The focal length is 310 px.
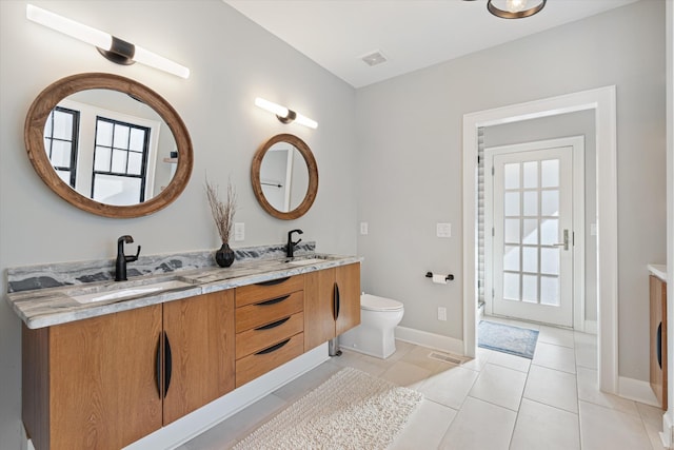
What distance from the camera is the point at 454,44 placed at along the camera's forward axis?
260cm

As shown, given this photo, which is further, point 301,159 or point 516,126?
point 516,126

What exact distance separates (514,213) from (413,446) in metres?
2.99

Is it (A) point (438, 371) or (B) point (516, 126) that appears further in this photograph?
(B) point (516, 126)

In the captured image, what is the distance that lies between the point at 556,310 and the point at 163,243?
392 centimetres

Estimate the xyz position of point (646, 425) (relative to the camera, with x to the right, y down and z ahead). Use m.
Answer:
(1.80, 1.17, 1.81)

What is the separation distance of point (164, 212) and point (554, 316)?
3.97m

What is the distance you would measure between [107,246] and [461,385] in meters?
2.43

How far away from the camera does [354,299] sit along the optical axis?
2520mm

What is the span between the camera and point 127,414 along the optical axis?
1.19 m

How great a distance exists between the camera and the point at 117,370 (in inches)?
45.3

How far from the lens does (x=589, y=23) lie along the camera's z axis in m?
2.24

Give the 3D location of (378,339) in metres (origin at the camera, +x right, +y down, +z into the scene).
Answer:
(0.37, 1.01, 2.74)

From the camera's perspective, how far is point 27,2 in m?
1.34

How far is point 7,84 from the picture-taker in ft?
4.23

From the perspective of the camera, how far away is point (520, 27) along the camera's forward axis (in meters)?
2.38

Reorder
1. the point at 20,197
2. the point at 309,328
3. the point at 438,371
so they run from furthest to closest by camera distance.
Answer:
1. the point at 438,371
2. the point at 309,328
3. the point at 20,197

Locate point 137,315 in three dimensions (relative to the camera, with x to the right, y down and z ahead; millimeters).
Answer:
(-773, 351, 1203)

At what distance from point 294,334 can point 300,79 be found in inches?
83.1

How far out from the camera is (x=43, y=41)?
4.51 feet

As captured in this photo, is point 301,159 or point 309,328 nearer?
point 309,328

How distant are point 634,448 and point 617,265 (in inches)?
43.5

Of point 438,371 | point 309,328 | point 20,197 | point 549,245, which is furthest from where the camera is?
point 549,245
